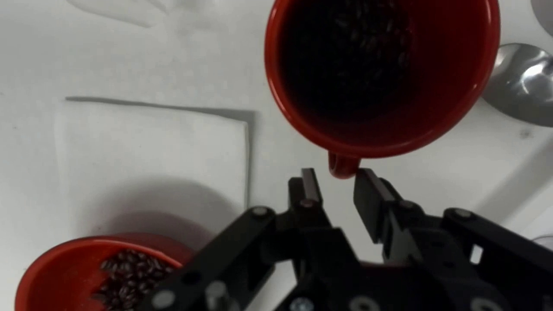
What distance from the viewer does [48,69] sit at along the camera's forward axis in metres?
0.228

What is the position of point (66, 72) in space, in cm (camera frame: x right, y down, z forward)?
(-15.0, -6.0, 22.8)

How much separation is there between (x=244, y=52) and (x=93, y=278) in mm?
222

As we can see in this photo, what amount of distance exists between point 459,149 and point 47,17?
0.972 feet

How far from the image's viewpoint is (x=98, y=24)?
21.5 centimetres

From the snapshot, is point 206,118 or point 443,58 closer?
point 443,58

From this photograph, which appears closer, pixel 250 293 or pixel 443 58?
pixel 250 293

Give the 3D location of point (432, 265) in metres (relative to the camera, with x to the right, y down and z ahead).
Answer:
(0.044, 0.031, 0.088)

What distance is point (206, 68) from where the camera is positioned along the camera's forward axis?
218mm

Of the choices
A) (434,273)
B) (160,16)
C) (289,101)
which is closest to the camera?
(434,273)

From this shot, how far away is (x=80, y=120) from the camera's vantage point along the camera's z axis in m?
0.234

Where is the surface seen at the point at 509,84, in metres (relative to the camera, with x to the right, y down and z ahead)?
(0.140, -0.043, 0.189)

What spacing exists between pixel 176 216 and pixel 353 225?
0.137 meters

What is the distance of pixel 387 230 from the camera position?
0.123 metres

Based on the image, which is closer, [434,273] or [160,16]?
[434,273]

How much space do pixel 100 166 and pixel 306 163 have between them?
158 millimetres

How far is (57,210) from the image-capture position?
26.6cm

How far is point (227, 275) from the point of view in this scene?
0.301ft

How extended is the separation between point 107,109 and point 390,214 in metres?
0.205

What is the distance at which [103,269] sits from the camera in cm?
26.1

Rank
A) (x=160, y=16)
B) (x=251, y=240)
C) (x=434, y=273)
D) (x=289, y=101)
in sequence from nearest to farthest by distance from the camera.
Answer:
(x=434, y=273) < (x=251, y=240) < (x=289, y=101) < (x=160, y=16)

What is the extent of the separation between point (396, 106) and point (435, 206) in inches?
3.60

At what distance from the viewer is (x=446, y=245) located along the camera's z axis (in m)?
0.097
